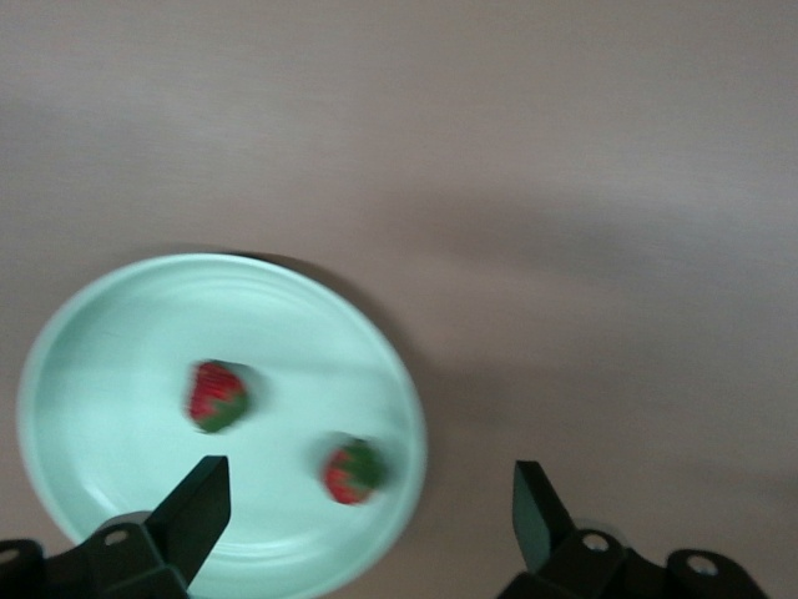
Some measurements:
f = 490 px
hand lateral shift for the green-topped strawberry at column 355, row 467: left 0.014 m
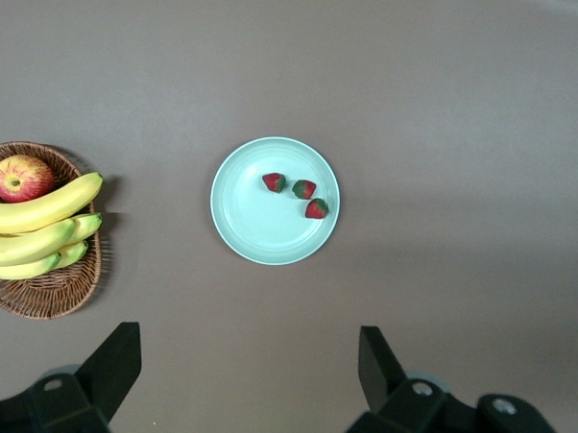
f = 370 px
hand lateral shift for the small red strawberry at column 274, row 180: right 0.010 m
